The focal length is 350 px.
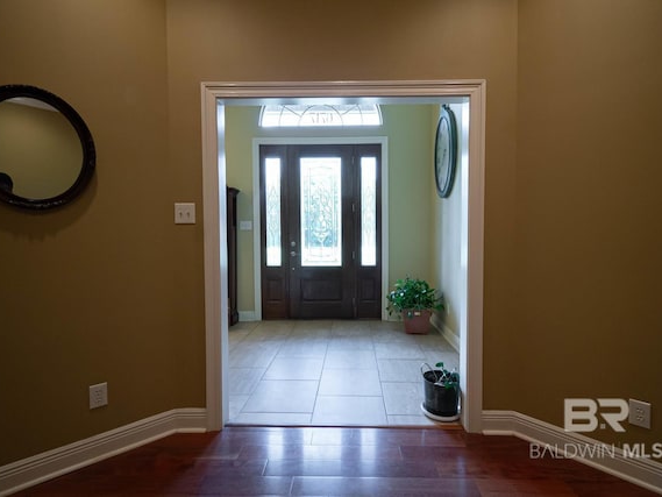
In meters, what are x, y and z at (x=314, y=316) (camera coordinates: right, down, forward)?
(-0.22, 0.93, 4.89)

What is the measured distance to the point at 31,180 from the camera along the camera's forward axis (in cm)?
165

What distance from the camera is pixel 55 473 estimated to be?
1.73m

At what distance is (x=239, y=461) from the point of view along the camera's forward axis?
181cm

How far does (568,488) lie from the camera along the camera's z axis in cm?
156

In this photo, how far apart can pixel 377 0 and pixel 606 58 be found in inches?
47.1

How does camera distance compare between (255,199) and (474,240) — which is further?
(255,199)

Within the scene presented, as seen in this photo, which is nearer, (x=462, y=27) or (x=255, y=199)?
(x=462, y=27)

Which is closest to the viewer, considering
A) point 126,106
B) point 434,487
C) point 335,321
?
point 434,487

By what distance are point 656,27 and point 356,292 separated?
151 inches

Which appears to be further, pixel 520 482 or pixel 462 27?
pixel 462 27

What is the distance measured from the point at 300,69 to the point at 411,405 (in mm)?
2206

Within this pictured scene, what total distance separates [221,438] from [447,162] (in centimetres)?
326

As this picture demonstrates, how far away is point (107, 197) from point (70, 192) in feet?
0.51

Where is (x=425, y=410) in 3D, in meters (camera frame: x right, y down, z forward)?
(0.61, 1.04, 2.24)

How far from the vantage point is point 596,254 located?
166cm

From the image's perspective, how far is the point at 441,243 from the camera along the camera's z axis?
164 inches

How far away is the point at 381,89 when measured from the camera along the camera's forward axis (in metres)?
1.97

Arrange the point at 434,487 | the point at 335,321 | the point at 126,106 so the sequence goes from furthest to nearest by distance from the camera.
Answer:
the point at 335,321, the point at 126,106, the point at 434,487

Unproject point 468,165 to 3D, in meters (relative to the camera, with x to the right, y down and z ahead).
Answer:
(0.78, -0.46, 1.96)

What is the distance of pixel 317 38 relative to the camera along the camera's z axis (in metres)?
1.99

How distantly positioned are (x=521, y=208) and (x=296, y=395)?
1919 mm

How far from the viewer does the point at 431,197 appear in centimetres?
467
